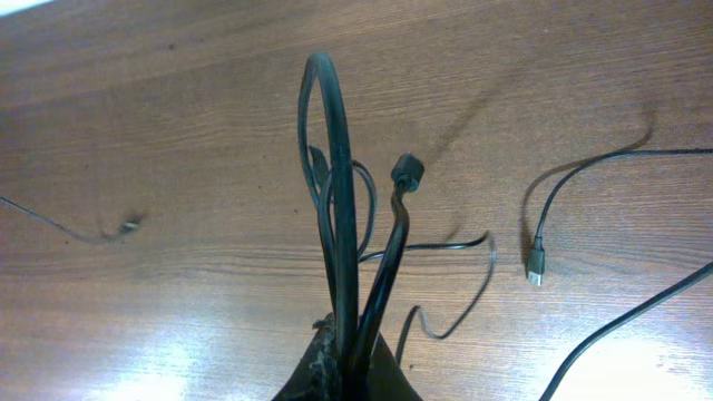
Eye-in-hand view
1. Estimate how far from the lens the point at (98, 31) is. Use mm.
518 mm, roughly.
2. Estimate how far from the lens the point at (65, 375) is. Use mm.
540 mm, roughly.
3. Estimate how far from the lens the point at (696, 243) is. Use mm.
317 mm, roughly.
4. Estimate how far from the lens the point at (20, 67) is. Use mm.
565 mm, roughly.
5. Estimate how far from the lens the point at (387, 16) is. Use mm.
396 mm, roughly.
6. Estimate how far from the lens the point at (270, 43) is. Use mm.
437 mm, roughly.
